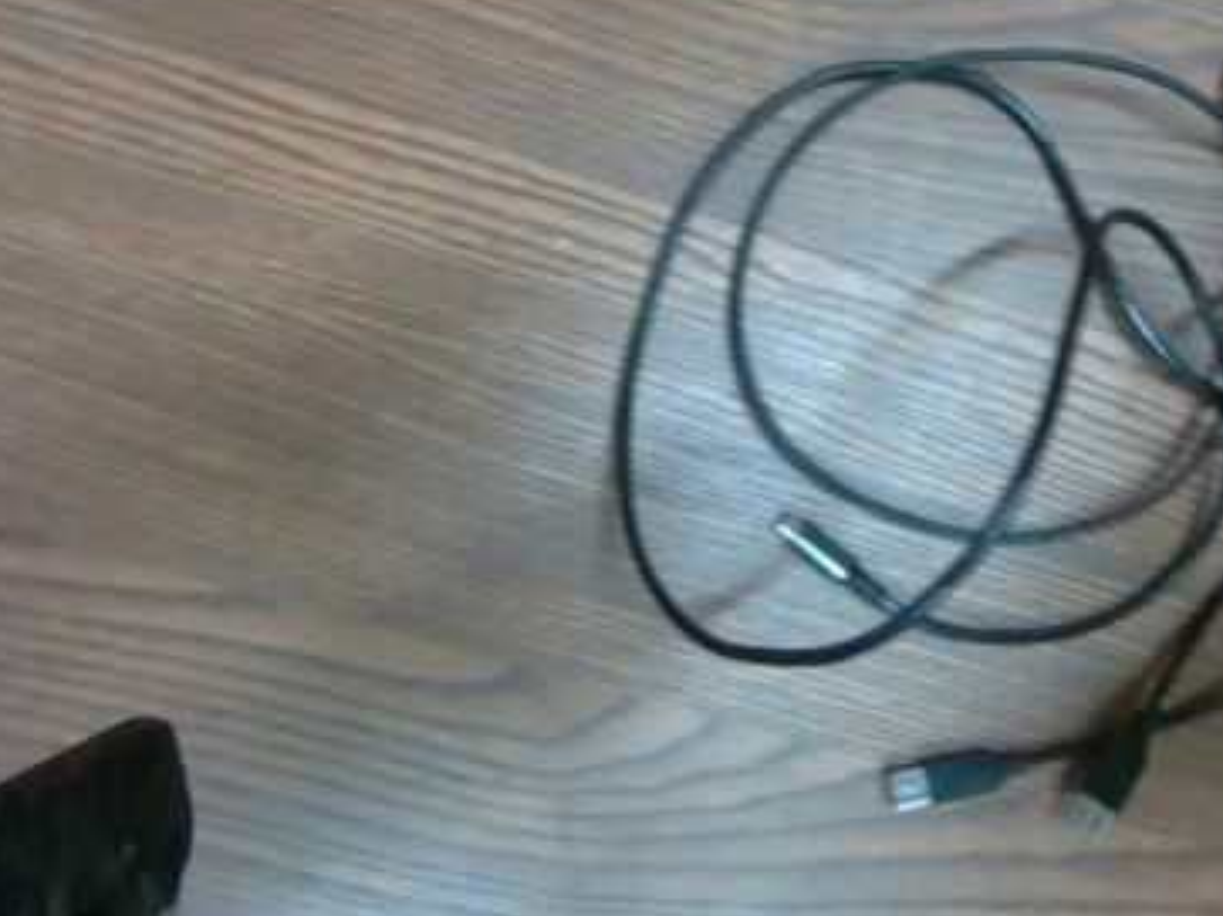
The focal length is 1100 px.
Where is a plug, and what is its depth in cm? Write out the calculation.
Location: (1109, 772)
Edge pixels: (1074, 829), (1136, 721)
Size in the image = √((1136 − 1074)² + (829 − 721)²) = 125 px
Physical size ≈ 4.4 cm
Depth = focal length × physical size ÷ size in the image = 1100 × 4.4 ÷ 125 = 38.7 cm
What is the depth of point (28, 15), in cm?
35.1
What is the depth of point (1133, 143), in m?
0.398
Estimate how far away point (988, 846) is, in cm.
38.3
